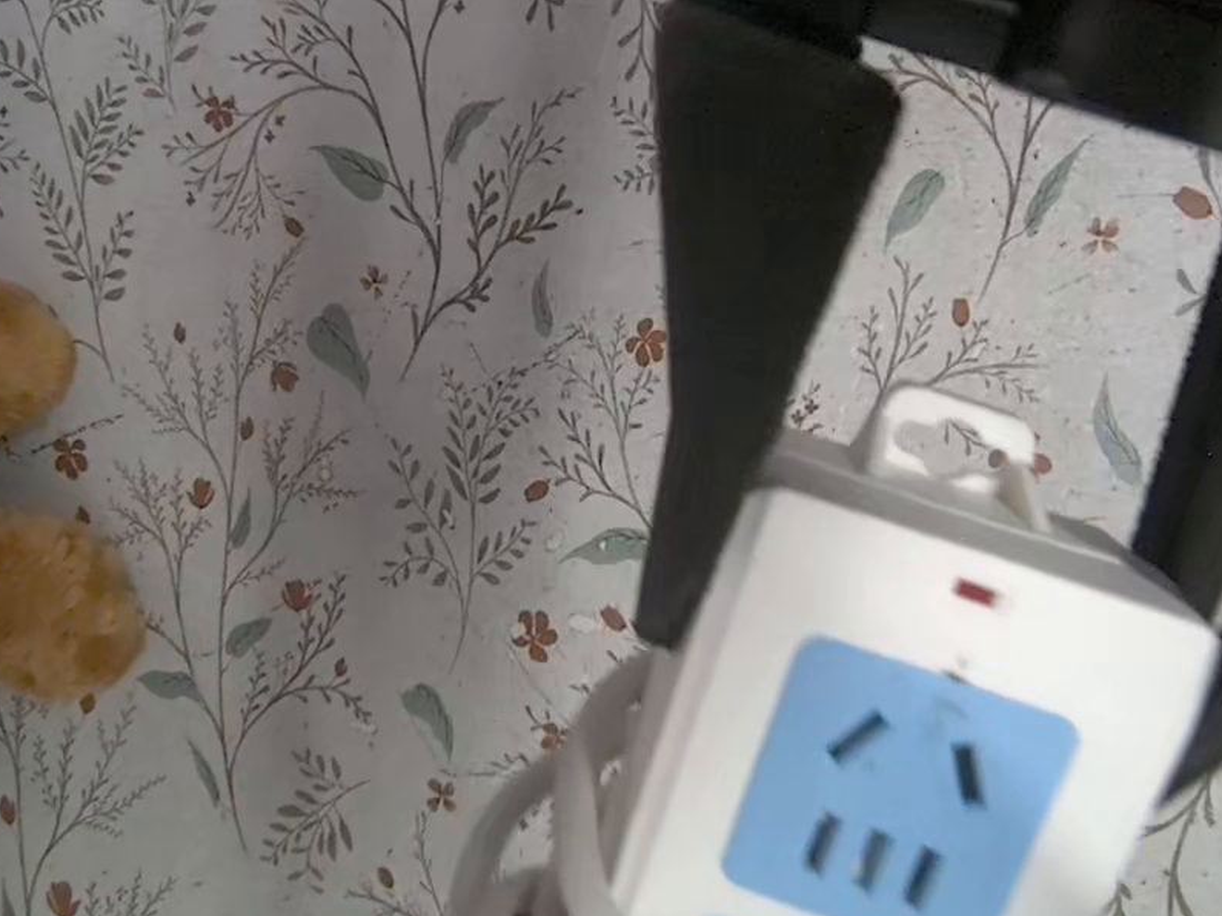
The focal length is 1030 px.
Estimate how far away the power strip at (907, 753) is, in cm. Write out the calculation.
Real span ~ 5.8 cm
Opposite edges: (682, 650), (1129, 854)
Span in the image = sqrt((1129 - 682)**2 + (854 - 650)**2) = 491 px
Distance = focal length * real span / span in the image = 1030 * 5.8 / 491 = 12.2 cm
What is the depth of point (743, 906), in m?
0.126
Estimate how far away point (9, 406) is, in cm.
38.2
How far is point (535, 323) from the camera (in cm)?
36.1
